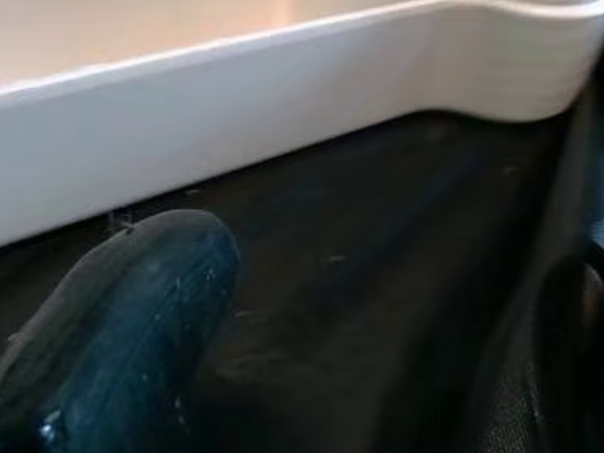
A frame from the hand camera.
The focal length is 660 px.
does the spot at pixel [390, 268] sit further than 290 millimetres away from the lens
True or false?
false
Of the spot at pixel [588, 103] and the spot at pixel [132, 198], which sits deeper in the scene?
the spot at pixel [588, 103]
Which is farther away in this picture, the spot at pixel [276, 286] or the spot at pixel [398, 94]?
the spot at pixel [398, 94]
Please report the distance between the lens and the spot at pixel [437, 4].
134 millimetres
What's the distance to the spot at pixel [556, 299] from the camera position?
103 millimetres
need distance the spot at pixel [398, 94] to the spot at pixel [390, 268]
43 millimetres
